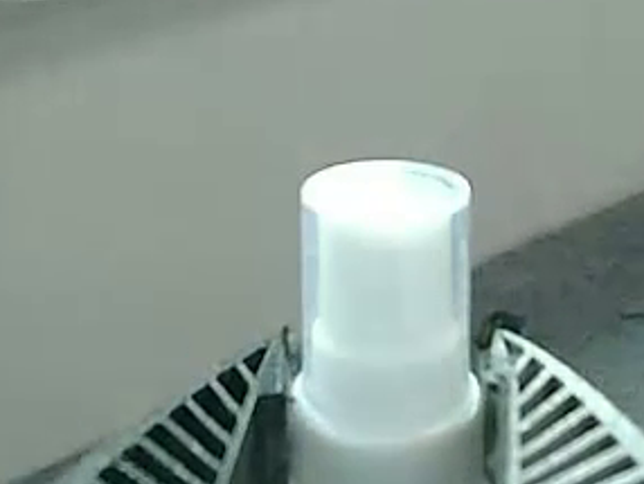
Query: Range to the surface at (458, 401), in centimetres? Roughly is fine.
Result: The distance from the camera to the surface at (458, 401) is 13 centimeters.
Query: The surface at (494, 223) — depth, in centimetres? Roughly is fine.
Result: Looking through the camera, the surface at (494, 223) is about 64 centimeters away.
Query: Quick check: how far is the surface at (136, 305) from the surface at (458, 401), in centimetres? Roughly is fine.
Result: distance from the surface at (136, 305) to the surface at (458, 401) is roughly 40 centimeters
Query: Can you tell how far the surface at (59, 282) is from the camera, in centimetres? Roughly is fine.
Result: Seen from the camera, the surface at (59, 282) lies at a depth of 49 centimeters.
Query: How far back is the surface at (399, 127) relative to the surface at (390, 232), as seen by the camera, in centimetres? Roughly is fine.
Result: The depth of the surface at (399, 127) exceeds that of the surface at (390, 232) by 45 centimeters.
